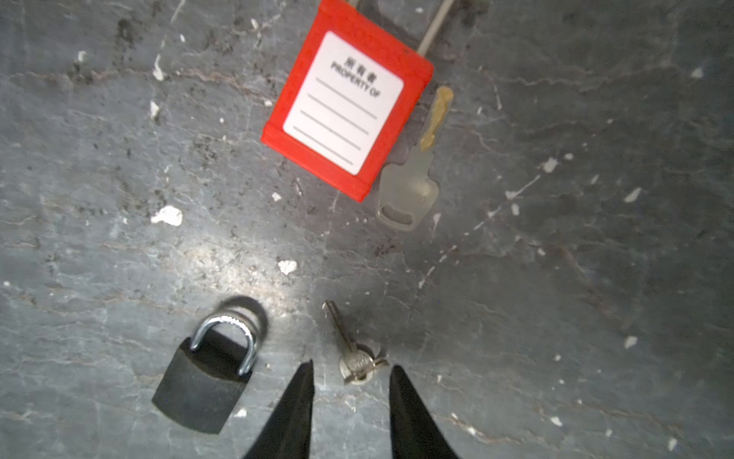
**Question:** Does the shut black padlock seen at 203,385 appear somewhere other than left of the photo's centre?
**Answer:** No.

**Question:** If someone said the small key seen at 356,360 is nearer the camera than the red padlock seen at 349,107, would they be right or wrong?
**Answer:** Wrong.

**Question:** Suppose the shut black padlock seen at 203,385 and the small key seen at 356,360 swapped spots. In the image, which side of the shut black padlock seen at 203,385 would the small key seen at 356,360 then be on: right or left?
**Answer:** Left.

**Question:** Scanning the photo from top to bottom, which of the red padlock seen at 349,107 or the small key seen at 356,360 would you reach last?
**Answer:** The small key.

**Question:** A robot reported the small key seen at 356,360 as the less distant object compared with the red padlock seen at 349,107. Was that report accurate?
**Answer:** No.

